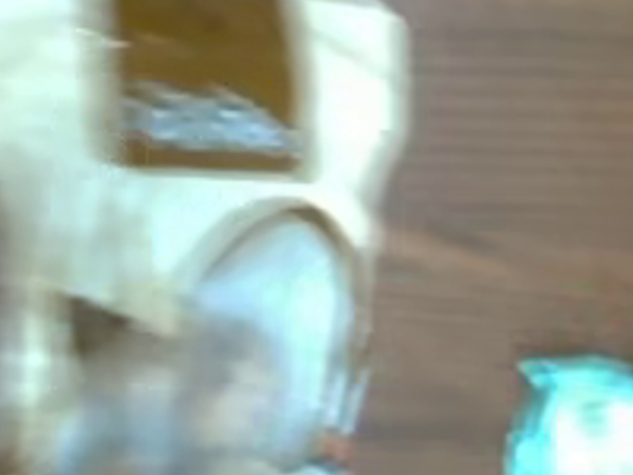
The depth at the spot at (314, 242) is 34.6 cm.
Of the spot at (257, 220) and the spot at (406, 90), the one sitting further away is the spot at (406, 90).
How much farther the spot at (536, 42) is than the spot at (280, 216) from the camera: 6.3 cm.
Seen from the camera, the spot at (14, 397) lies at a depth of 33.9 cm.
The picture puts the spot at (210, 172) at a depth of 31.7 cm.
